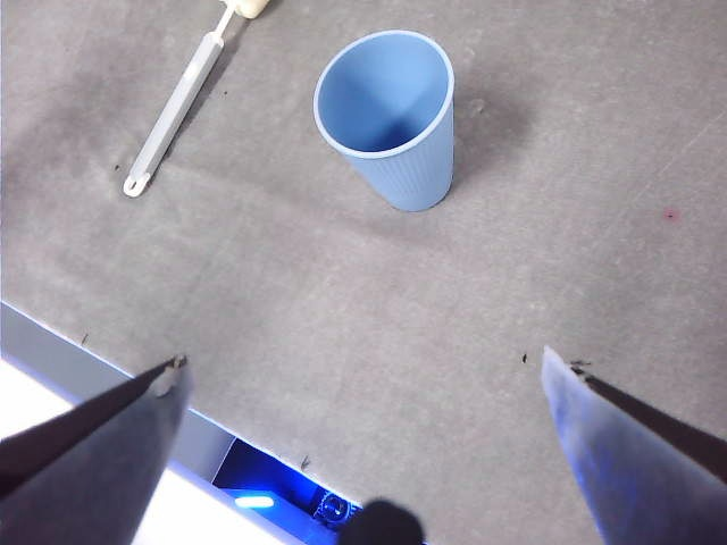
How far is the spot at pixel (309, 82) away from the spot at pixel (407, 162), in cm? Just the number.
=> 19.8
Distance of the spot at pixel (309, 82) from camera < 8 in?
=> No.
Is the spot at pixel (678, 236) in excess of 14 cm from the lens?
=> Yes.
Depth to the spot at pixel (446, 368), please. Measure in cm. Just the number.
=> 34.3
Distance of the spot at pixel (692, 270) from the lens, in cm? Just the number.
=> 32.1
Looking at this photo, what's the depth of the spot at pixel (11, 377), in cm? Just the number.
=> 43.9
